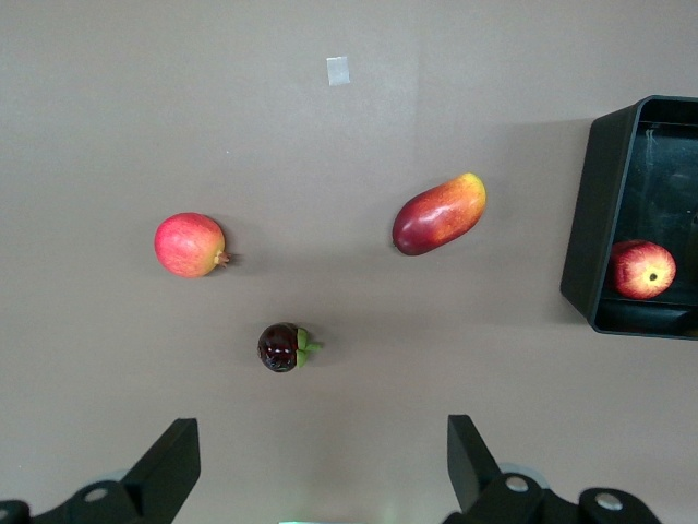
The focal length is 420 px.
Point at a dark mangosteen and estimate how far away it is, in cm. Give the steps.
Location: (280, 346)
Endpoints: (265, 366), (303, 328)
Apparent size = sqrt((303 - 265)^2 + (366 - 328)^2) = 54 px
Physical size: about 6.6 cm
Distance from the camera = focal length * physical size / apparent size = 420 * 6.6 / 54 = 51.3 cm
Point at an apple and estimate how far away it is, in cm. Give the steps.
Location: (641, 270)
Endpoints: (642, 240), (642, 299)
Apparent size = 299 - 240 = 59 px
Physical size: about 6.8 cm
Distance from the camera = focal length * physical size / apparent size = 420 * 6.8 / 59 = 48.4 cm
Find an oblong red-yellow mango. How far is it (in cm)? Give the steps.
Location: (438, 214)
Endpoints: (392, 238), (485, 192)
Apparent size = sqrt((485 - 392)^2 + (238 - 192)^2) = 104 px
Physical size: about 11.7 cm
Distance from the camera = focal length * physical size / apparent size = 420 * 11.7 / 104 = 47.2 cm
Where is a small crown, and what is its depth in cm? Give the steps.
Location: (190, 245)
Endpoints: (156, 254), (224, 235)
Apparent size = sqrt((224 - 156)^2 + (254 - 235)^2) = 71 px
Physical size: about 7.8 cm
Distance from the camera = focal length * physical size / apparent size = 420 * 7.8 / 71 = 46.1 cm
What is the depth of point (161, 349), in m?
0.583
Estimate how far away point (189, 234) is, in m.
0.478
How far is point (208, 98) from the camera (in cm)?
49.9
